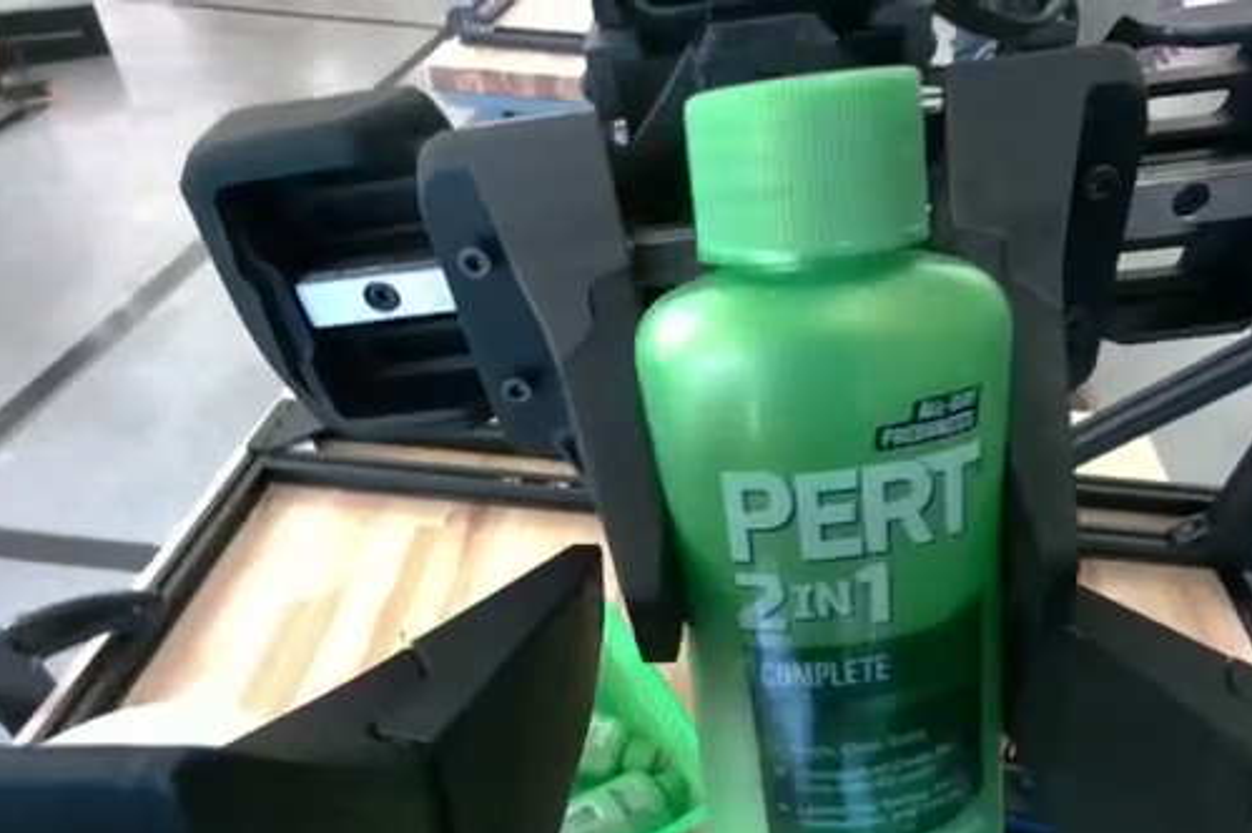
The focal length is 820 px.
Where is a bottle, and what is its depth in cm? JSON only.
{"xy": [824, 360], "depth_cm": 7.3}
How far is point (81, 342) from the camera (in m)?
2.180
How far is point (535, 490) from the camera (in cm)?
61.4
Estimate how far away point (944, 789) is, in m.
0.089
